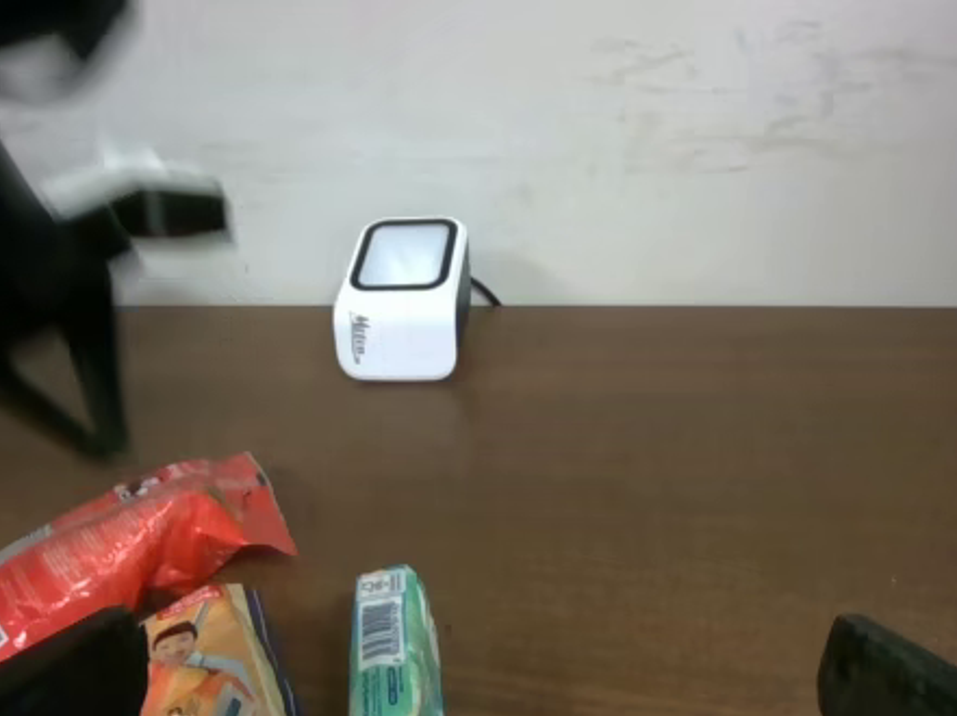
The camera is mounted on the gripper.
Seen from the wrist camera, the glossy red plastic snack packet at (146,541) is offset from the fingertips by 15.2 centimeters to the left.
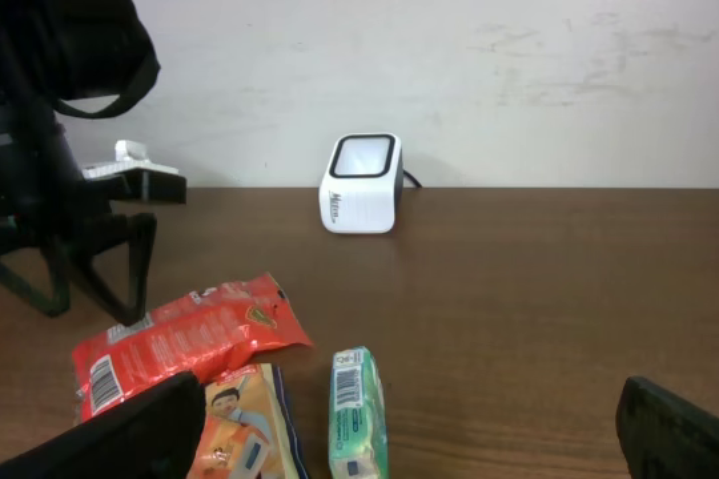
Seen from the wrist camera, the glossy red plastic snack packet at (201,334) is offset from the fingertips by 15.8 centimeters to the left.
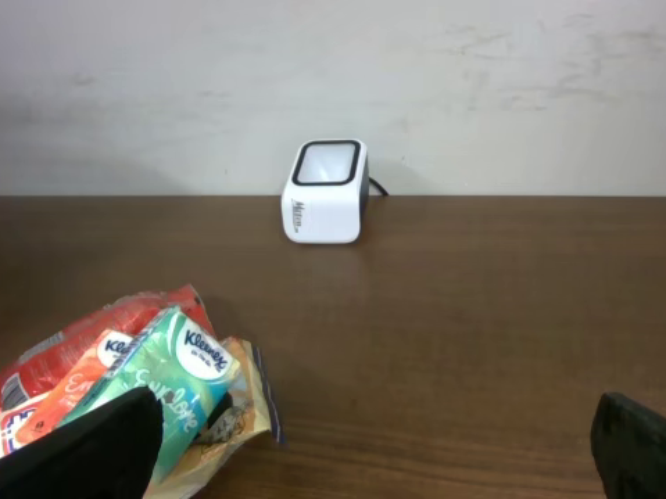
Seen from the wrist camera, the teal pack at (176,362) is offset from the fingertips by 10.4 centimeters to the left.
